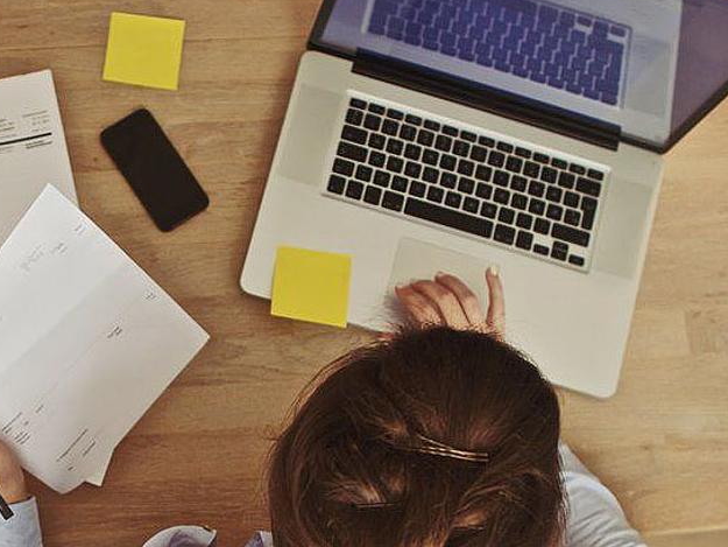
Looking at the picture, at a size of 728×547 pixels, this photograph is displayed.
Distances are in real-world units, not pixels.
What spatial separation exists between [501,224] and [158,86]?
401 mm

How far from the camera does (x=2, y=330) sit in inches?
35.3

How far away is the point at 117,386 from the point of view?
0.95 metres

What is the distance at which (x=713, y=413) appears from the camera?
105 centimetres

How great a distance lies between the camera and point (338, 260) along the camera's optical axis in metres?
1.00

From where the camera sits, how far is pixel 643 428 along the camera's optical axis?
3.40 feet

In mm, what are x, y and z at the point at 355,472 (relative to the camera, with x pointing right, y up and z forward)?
(-6, -132, 626)

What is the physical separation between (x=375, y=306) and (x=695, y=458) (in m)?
0.38

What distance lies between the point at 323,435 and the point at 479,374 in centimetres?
12

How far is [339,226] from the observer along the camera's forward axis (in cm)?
101

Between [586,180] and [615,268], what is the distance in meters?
0.10

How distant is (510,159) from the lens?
1037 mm

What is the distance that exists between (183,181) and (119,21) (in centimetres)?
19

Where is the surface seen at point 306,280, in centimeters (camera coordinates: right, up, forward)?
(-6, -1, 100)

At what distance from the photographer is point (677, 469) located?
1.03 m

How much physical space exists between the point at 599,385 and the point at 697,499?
0.53 feet

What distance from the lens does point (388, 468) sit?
0.62 metres

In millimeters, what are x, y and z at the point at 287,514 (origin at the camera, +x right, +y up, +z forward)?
(-53, -167, 652)
